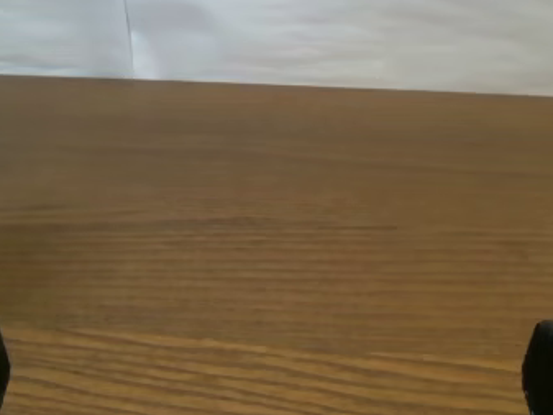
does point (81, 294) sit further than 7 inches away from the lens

Yes

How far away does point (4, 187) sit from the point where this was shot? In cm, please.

45.1 centimetres

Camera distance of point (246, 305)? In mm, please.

345 millimetres

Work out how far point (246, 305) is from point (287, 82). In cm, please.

36.1 centimetres

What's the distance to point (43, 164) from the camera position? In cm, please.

48.2 centimetres

